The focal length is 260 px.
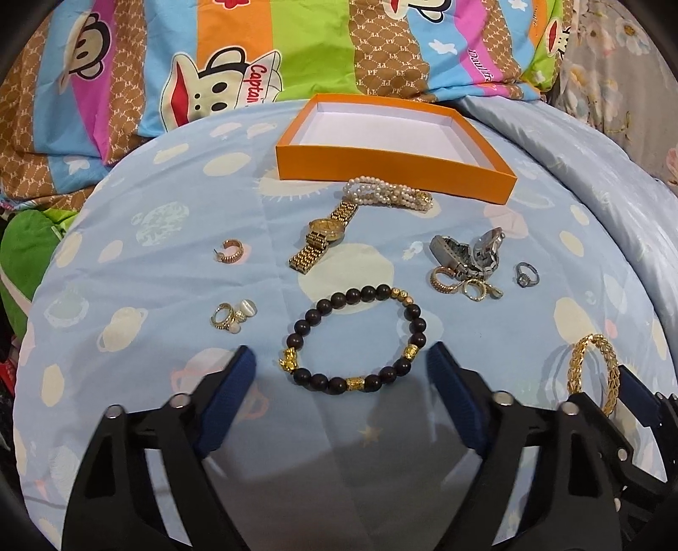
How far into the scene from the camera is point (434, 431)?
0.314ft

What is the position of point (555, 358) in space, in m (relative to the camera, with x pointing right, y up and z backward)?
(0.132, -0.050, -0.112)

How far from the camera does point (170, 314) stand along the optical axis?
0.128 metres

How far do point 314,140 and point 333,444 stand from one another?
272mm

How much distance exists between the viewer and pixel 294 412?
102 mm

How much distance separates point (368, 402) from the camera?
0.105m

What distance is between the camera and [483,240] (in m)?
0.162

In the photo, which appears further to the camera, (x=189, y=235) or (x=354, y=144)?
(x=354, y=144)

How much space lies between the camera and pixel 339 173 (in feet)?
0.636

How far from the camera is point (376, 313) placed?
0.133m

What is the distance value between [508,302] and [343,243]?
4.39 inches

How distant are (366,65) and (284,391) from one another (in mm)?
511

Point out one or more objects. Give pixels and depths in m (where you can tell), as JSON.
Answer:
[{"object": "empty orange box", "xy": [393, 163], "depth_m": 0.180}, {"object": "gold ear cuff", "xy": [231, 250], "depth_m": 0.158}, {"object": "silver ring", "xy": [526, 274]}, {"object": "silver watch", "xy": [470, 250], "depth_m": 0.150}, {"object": "dark bead bracelet", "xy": [356, 339]}, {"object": "gold watch", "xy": [323, 235], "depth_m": 0.158}]

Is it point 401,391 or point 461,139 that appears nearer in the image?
point 401,391

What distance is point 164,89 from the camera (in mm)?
277

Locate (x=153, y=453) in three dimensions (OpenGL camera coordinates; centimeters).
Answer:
(-9.0, -8.6, -8.0)

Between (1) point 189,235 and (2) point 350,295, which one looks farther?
(1) point 189,235

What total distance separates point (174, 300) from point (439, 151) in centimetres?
28.8
